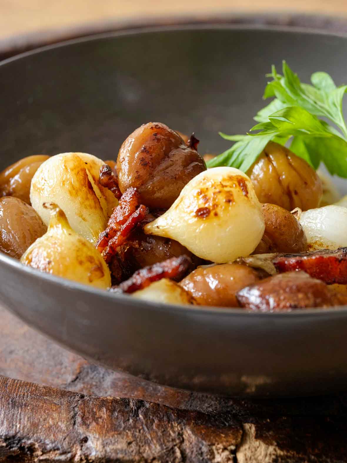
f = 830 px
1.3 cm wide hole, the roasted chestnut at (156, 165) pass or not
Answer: nope
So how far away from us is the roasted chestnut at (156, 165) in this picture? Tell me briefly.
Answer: Its depth is about 28.9 cm.
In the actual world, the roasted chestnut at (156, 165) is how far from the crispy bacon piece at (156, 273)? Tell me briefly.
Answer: Looks like 5.2 cm.
